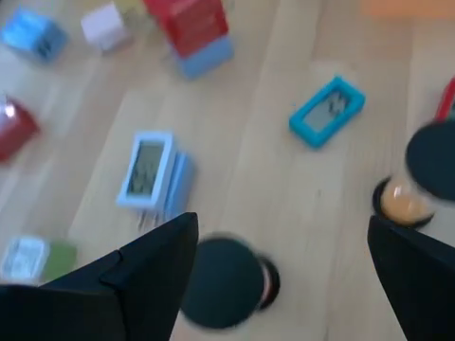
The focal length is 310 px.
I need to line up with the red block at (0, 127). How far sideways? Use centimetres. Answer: 26 cm to the left
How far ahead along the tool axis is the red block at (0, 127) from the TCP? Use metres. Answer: 0.20 m
